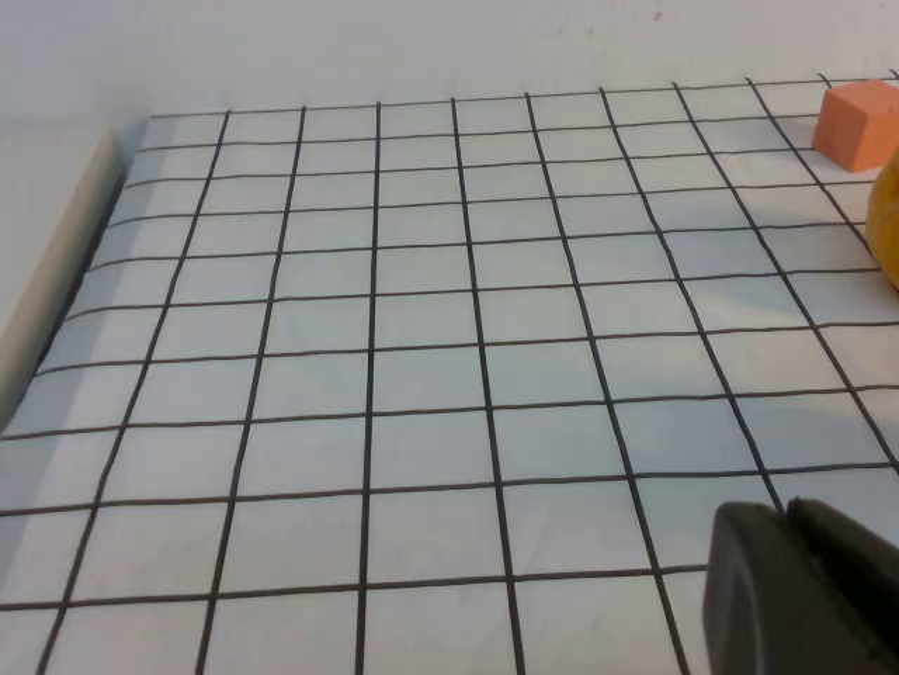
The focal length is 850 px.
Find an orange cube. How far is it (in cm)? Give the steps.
Position in the image: (857, 132)
Edge pixels: (855, 83), (855, 170)
Span in pixels = 170 − 83 = 87 px
Real span ≈ 5.2 cm
Distance = focal length × real span ÷ span in pixels = 850 × 5.2 ÷ 87 = 50.8 cm
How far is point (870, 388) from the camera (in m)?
0.366
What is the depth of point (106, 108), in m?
0.584
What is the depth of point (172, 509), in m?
0.328
